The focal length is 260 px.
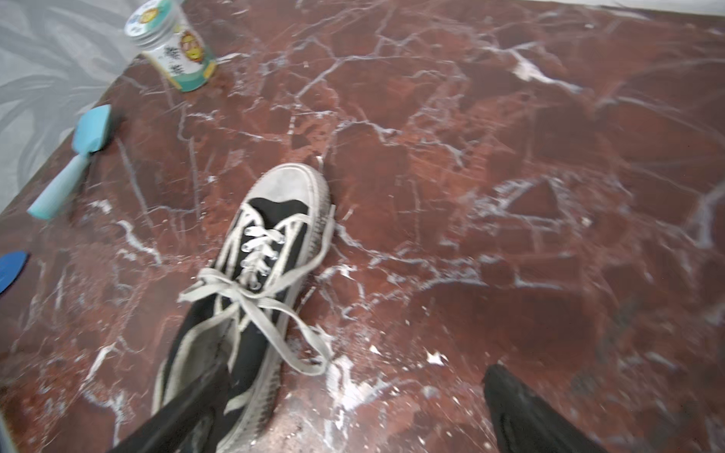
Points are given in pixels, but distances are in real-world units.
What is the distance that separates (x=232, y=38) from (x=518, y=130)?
472mm

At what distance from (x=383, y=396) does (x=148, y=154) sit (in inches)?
17.80

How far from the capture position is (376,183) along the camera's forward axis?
0.281 meters

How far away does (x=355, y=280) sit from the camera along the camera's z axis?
0.250m

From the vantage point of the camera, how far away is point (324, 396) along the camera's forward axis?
22.0 centimetres

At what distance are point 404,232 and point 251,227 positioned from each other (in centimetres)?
15.0

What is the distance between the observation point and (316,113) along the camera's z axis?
1.103 ft

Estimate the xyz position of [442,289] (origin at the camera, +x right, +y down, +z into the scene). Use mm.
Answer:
(70, 52, 230)

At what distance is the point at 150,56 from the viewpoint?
14.32 inches

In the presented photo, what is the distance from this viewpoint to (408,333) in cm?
22.3

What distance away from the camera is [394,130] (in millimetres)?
299

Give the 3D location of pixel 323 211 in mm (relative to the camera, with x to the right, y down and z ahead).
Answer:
(-40, -13, 258)

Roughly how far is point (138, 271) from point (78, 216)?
17.7cm

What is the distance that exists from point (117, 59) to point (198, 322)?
0.626 meters

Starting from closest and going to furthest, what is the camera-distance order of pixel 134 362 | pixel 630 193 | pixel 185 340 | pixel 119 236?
pixel 185 340 < pixel 630 193 < pixel 134 362 < pixel 119 236

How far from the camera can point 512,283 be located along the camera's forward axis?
22.0 cm

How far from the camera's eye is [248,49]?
42.0 cm

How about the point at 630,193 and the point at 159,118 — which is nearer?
the point at 630,193

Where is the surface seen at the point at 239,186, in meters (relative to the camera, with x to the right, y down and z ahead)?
(-0.157, -0.047, 0.323)

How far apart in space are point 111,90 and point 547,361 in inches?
29.84

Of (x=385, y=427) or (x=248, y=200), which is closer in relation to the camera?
(x=385, y=427)

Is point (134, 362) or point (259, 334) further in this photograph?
point (134, 362)

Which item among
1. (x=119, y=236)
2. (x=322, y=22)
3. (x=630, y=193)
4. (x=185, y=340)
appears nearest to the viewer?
(x=185, y=340)
